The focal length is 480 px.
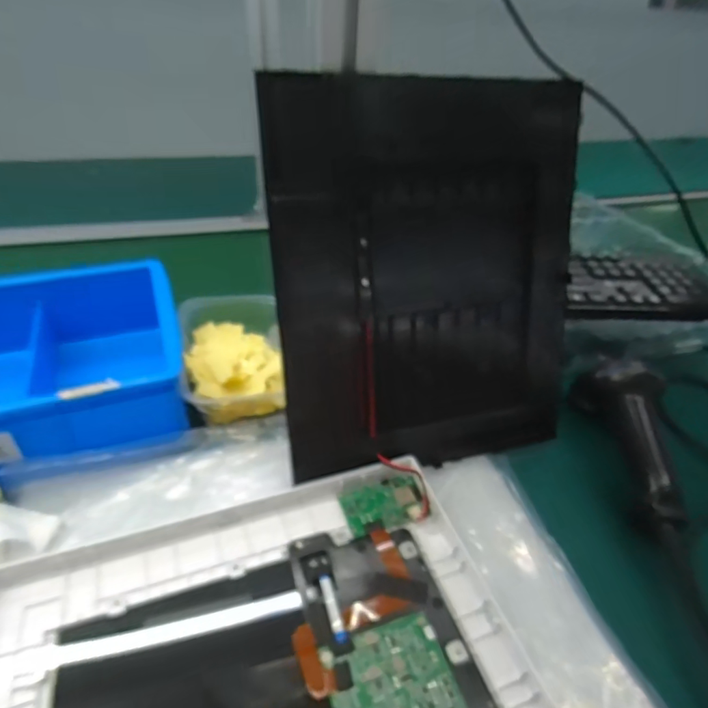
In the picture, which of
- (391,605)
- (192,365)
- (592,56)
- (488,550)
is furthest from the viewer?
(592,56)

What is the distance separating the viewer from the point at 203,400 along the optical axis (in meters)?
0.416

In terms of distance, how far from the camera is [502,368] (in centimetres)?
40.9

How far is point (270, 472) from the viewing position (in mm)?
390

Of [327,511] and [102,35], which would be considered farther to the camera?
[102,35]

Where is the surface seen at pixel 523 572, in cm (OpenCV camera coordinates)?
(11.9, 15.4, 34.0)

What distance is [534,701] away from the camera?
0.914 ft

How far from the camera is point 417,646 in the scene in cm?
29.1

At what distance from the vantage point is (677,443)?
44.4cm

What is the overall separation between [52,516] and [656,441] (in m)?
0.467

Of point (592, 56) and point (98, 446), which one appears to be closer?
point (98, 446)

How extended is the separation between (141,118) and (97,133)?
140mm

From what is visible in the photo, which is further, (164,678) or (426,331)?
(164,678)

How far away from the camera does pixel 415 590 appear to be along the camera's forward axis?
32.0 cm

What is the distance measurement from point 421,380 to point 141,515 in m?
0.235

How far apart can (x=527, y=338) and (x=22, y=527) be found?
1.329 ft

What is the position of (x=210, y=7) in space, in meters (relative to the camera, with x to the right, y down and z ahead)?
(-0.428, -1.029, 1.436)

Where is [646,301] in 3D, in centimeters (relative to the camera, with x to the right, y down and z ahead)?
(30.3, -5.4, 50.0)

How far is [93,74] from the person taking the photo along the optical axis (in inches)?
55.38

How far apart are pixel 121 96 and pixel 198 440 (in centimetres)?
146.6

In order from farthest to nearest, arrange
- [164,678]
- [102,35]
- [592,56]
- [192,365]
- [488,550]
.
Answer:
[102,35], [592,56], [164,678], [192,365], [488,550]

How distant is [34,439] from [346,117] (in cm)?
32.5

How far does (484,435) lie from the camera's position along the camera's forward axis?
0.417 meters
